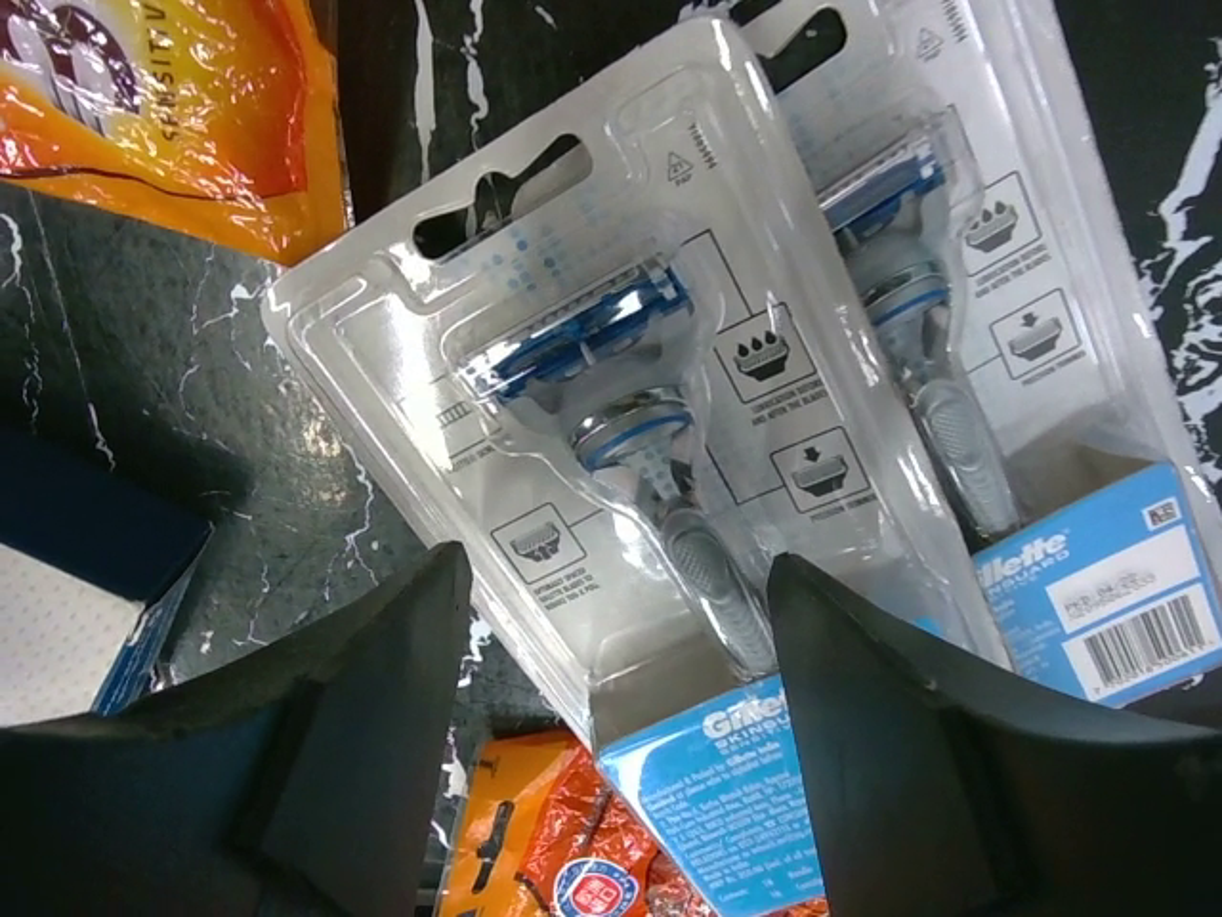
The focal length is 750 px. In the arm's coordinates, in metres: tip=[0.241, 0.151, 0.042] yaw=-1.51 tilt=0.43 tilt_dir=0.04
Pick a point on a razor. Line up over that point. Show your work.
Razor: pixel (587, 373)
Spot straight below the gripper: (609, 527)
Error right in the picture ≈ -0.004 m
Error up in the picture ≈ 0.036 m
Picture right, in the arm's axes = (cos(yaw), sin(yaw)) = (cos(-1.51), sin(-1.51)) = (0.061, -0.998)
Picture up, in the arm's axes = (-sin(yaw), cos(yaw)) = (0.998, 0.061)
Move = error right × picture right + error up × picture up = -0.004 × (0.061, -0.998) + 0.036 × (0.998, 0.061) = (0.036, 0.006) m
Goal = tip + move = (0.241, 0.151) + (0.036, 0.006) = (0.277, 0.157) m
Length of the move = √(0.036² + 0.006²) = 0.036 m
Lined up to begin with (within 0.02 m)? 0.036 ≥ 0.02, so no
